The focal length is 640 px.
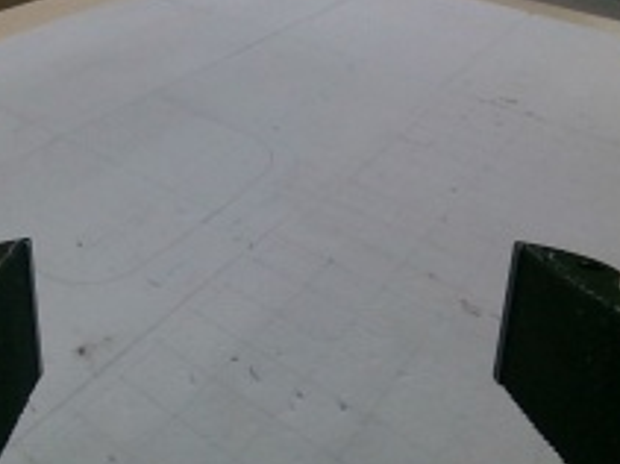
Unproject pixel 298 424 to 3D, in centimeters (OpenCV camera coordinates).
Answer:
(-0.4, 6.1, 20.1)

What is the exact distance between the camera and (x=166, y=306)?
233 millimetres

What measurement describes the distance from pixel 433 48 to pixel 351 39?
59mm

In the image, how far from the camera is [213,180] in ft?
1.000

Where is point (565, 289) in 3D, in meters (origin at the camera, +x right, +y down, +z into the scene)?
(0.034, 0.008, 0.092)

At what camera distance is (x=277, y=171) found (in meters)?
0.319

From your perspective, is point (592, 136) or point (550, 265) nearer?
point (550, 265)

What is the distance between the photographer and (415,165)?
342 millimetres

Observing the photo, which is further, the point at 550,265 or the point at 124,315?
the point at 124,315

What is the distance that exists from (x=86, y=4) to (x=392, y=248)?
0.339 m

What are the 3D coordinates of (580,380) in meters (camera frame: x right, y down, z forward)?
(0.034, 0.019, 0.088)

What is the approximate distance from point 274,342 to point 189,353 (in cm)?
3.1

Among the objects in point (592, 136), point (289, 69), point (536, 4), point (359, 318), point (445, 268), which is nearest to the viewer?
point (359, 318)

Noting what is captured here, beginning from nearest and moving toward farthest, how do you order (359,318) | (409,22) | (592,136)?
(359,318) < (592,136) < (409,22)

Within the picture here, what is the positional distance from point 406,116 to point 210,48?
0.473ft

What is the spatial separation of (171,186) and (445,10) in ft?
1.154

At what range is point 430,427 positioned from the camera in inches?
8.26

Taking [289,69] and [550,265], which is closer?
[550,265]

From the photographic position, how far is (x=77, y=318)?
22.1cm

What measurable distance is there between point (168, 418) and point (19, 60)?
29.1 centimetres

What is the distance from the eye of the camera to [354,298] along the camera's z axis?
0.253 metres

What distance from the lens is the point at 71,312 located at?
223 millimetres

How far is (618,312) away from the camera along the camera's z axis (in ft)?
0.267
